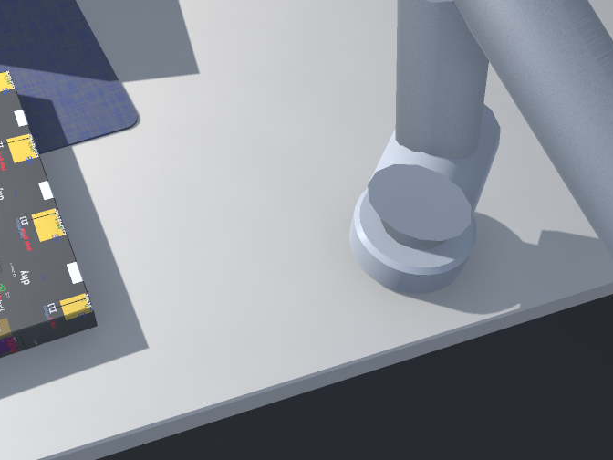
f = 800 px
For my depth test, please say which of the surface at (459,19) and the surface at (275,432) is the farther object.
the surface at (275,432)
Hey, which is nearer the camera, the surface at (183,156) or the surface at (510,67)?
the surface at (510,67)
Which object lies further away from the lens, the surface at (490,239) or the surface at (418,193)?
the surface at (490,239)
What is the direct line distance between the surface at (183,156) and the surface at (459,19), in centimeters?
31.4 centimetres
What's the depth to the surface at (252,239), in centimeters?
64.4 centimetres
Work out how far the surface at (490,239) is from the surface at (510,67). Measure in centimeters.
28.0 centimetres
